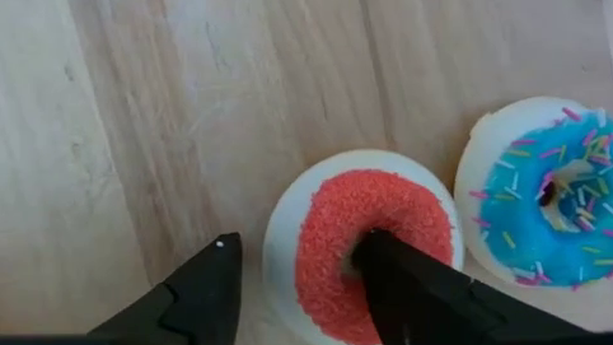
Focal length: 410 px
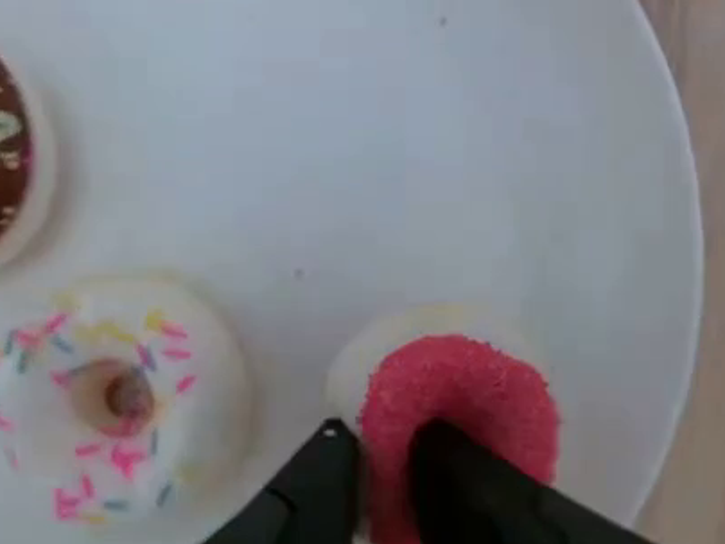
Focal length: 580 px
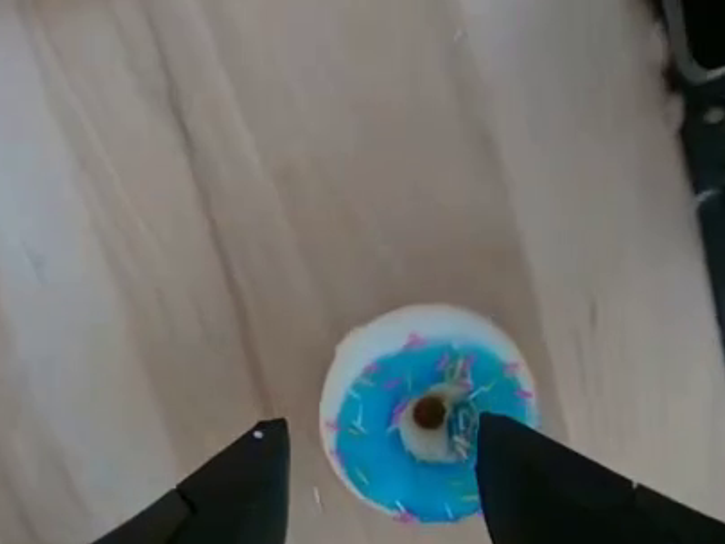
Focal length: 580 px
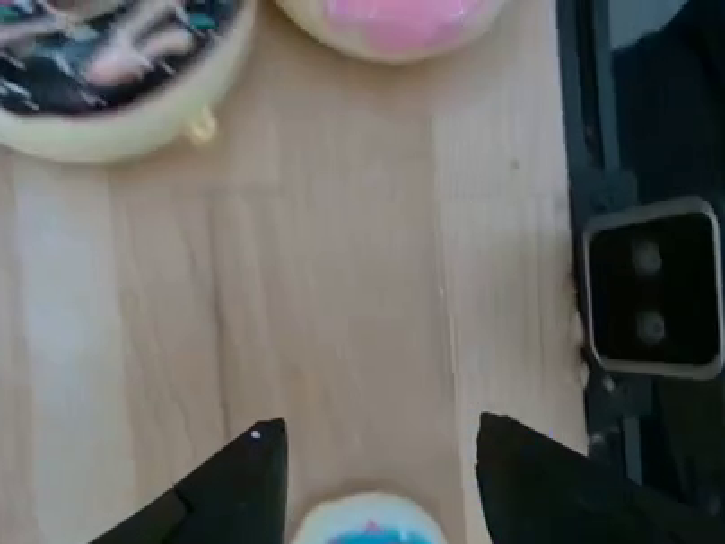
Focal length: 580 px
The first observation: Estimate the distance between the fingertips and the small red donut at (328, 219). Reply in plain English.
Roughly 2.2 cm.
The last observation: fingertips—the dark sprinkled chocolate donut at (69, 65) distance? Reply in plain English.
10.0 cm away.
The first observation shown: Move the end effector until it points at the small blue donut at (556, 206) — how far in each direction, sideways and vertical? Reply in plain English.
Move the gripper 6.6 cm to the right and 1.0 cm up.
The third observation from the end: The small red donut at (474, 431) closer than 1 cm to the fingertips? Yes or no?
no
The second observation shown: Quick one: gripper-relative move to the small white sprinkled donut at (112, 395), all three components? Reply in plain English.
5.1 cm to the left, 0.5 cm up and 0.4 cm forward to reach the small white sprinkled donut at (112, 395).
